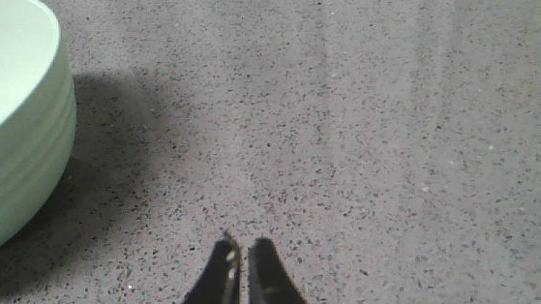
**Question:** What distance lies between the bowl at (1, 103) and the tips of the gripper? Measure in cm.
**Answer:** 28 centimeters.

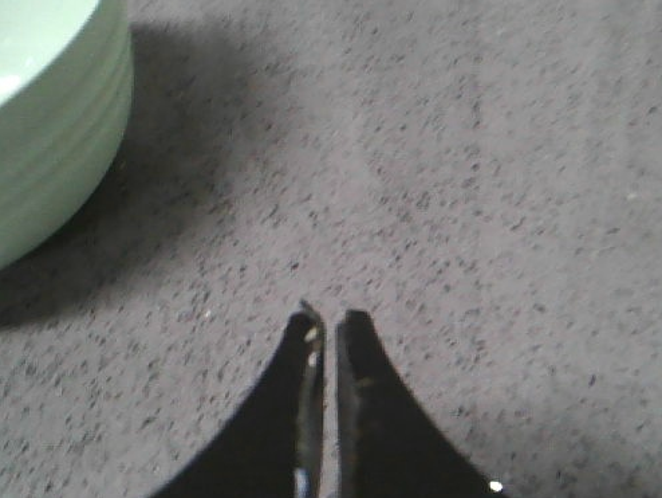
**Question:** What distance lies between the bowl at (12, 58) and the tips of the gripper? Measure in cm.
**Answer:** 28 centimeters.

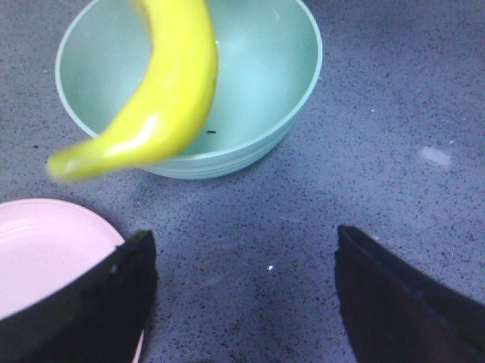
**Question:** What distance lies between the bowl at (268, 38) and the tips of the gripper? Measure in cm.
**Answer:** 26 centimeters.

